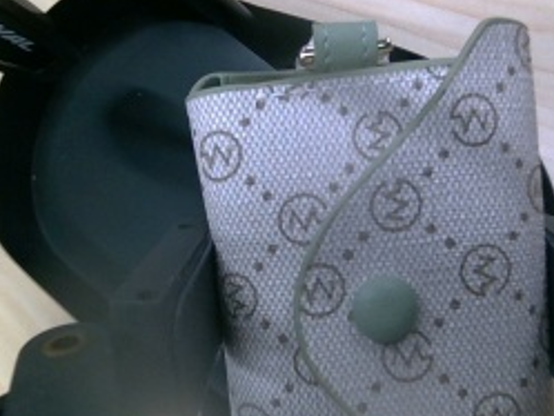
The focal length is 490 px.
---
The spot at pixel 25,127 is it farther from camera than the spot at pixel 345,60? Yep.
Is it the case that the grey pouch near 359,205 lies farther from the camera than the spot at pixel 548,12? Nope.
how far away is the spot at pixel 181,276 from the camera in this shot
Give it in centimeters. 7.6
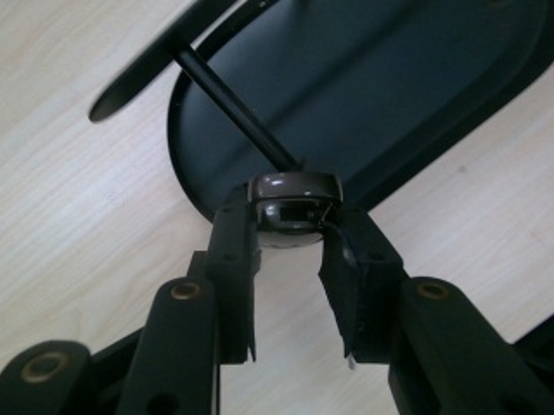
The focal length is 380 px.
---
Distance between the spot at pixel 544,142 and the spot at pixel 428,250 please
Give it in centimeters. 11.8
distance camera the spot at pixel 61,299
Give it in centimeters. 26.9
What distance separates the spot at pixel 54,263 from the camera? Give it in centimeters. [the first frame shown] 26.0
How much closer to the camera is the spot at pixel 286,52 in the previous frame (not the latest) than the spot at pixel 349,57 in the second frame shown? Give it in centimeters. 5.4
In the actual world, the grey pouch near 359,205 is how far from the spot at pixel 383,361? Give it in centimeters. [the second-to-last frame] 2.5
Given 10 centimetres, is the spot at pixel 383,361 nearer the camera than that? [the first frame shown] Yep.
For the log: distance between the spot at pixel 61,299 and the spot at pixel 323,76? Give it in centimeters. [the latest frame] 25.0
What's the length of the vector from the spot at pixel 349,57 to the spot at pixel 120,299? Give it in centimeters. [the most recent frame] 24.1
